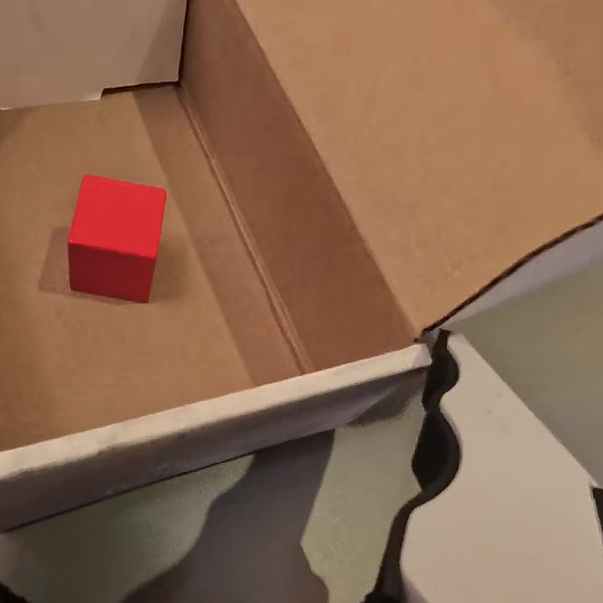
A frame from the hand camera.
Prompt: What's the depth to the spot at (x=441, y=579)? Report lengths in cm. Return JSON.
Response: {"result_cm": 7.0}

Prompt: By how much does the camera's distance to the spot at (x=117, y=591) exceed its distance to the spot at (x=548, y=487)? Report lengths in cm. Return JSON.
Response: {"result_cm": 4.0}

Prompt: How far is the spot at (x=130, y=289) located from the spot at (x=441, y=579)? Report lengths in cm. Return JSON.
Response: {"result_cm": 12.3}

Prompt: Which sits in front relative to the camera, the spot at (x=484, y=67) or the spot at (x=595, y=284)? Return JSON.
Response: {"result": "spot at (x=484, y=67)"}

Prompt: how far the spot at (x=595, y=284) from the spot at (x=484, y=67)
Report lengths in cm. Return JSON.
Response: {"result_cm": 12.5}

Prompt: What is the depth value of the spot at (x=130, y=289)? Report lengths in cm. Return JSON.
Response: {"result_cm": 16.4}

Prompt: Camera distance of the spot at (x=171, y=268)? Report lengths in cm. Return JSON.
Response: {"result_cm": 17.9}

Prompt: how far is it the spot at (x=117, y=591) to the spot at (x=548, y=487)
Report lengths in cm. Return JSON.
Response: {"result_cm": 10.3}

